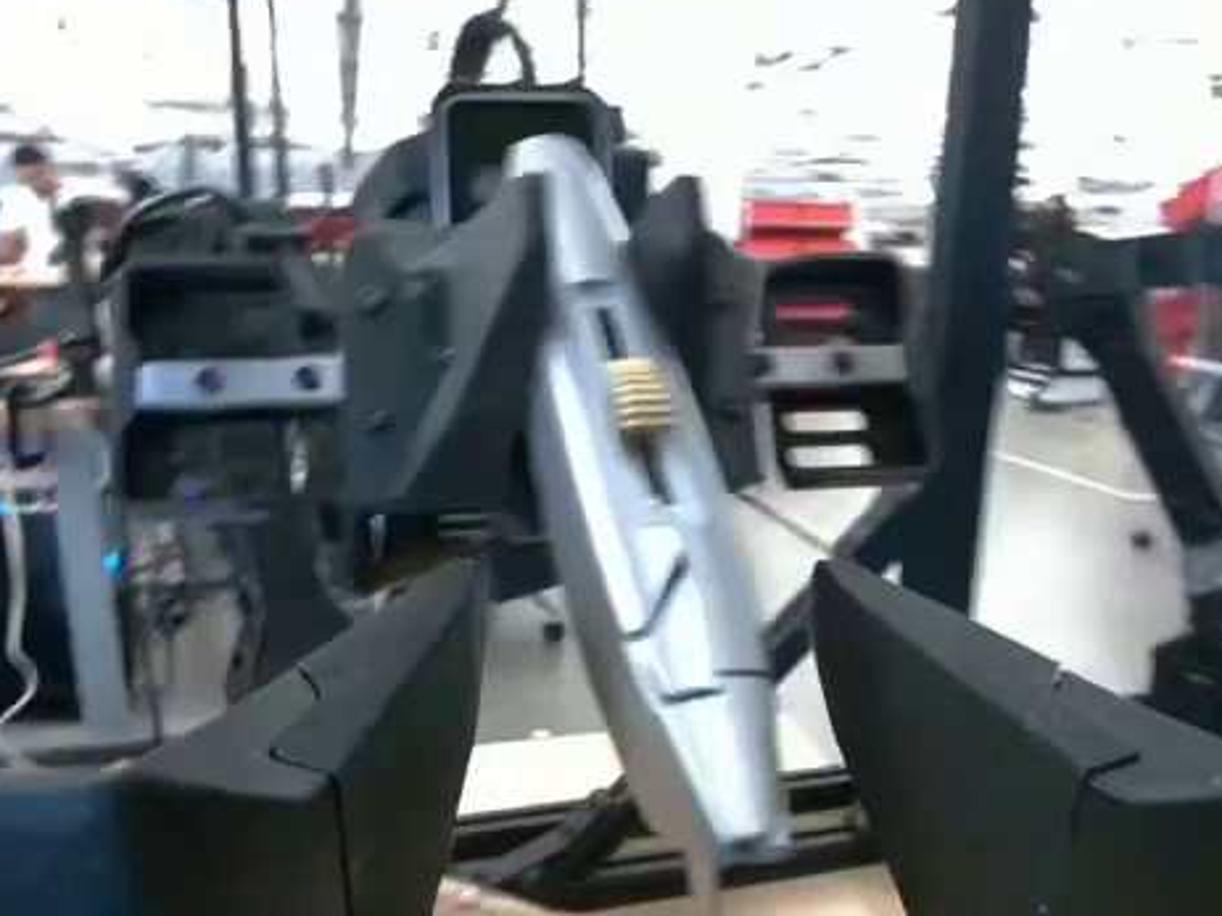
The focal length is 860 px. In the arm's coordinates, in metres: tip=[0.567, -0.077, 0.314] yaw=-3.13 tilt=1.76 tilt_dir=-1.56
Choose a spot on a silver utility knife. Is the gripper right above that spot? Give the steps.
Silver utility knife: at (632, 574)
Going straight down, the gripper lands at: (649, 748)
Offset right in the image ≈ -0.001 m
Offset up in the image ≈ 0.014 m
Image right, in the arm's axes = (cos(yaw), sin(yaw)) = (cos(-3.13), sin(-3.13)) = (-1.000, -0.012)
Image up, in the arm's axes = (-sin(yaw), cos(yaw)) = (0.012, -1.000)
Move = offset right × image right + offset up × image up = -0.001 × (-1.000, -0.012) + 0.014 × (0.012, -1.000) = (0.001, -0.014) m
Target = tip + move = (0.567, -0.077) + (0.001, -0.014) = (0.568, -0.091) m
Distance to move = √(0.001² + (-0.014)²) = 0.014 m
Lined up (within 0.02 m)? 0.014 < 0.02, so yes
